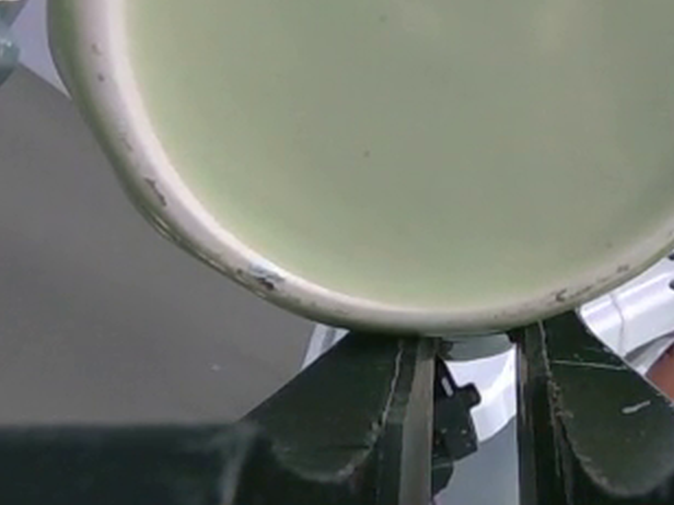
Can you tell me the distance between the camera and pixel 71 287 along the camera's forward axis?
610 millimetres

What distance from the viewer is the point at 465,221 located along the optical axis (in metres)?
0.09

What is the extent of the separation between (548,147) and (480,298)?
0.02 meters

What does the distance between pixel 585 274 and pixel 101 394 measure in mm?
508

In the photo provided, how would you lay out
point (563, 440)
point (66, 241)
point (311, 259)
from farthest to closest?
point (66, 241) → point (311, 259) → point (563, 440)

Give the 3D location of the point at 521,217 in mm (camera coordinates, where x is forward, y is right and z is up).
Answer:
(92, 20, 4)

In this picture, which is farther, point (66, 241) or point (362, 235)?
point (66, 241)

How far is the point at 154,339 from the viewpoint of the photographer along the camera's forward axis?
24.53 inches

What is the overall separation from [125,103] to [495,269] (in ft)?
0.14

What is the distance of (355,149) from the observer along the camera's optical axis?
0.09m

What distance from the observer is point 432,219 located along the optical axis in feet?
0.30

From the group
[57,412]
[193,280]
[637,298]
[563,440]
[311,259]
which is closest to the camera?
[563,440]

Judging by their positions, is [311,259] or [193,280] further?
[193,280]

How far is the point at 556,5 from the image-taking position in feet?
0.26

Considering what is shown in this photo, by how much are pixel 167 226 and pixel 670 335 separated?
48.4cm

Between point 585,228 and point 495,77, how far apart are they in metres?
0.02

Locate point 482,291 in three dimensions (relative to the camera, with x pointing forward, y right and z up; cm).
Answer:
(9.7, 1.7, -0.4)

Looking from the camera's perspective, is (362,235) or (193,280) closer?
(362,235)

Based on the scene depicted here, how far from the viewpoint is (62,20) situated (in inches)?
3.31

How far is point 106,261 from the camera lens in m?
0.65

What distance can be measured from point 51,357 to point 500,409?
27.7 centimetres

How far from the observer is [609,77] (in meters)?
0.08

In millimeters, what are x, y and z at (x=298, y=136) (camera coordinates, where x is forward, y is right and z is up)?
(88, -4, 12)
